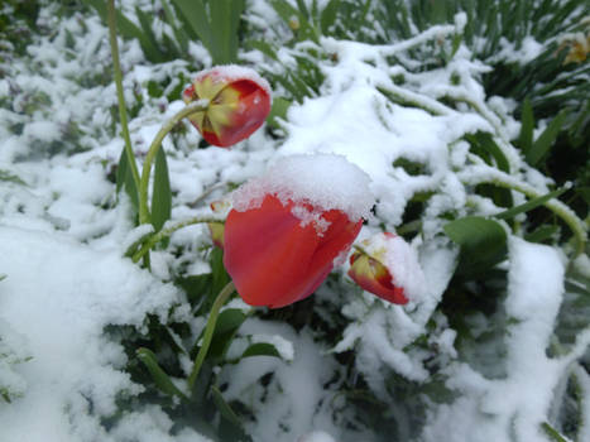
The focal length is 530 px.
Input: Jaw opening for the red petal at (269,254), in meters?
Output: 0.042
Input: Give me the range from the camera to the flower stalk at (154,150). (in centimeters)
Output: 29.0
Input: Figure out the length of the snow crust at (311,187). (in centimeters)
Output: 5.6
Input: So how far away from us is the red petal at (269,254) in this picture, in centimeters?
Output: 23.0
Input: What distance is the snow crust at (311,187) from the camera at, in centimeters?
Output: 21.8
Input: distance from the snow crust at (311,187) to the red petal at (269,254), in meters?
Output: 0.035
